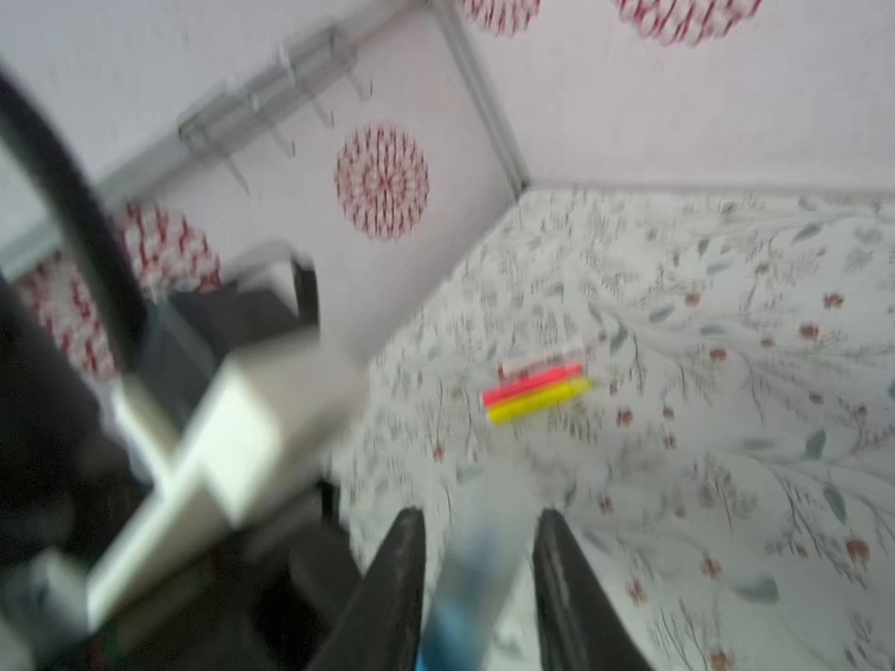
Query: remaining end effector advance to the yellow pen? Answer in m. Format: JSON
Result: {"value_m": 0.290}
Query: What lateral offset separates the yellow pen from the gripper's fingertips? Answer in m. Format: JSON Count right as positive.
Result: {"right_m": 0.098}
